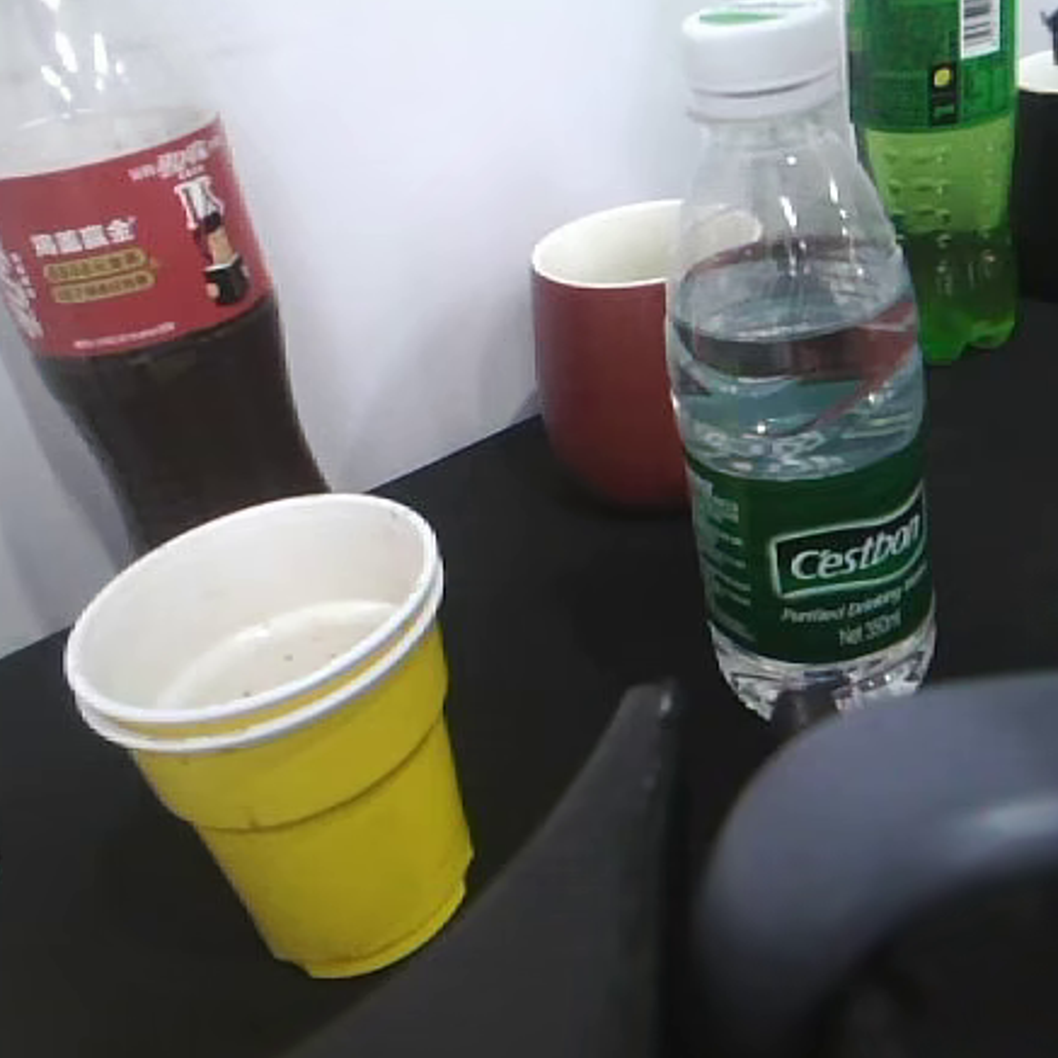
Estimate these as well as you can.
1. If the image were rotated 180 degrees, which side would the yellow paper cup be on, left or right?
right
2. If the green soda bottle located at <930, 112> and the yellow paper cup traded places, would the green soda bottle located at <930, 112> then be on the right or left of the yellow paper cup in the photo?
left
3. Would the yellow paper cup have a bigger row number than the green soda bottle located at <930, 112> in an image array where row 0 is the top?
yes
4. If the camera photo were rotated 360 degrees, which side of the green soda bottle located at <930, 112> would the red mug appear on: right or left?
left
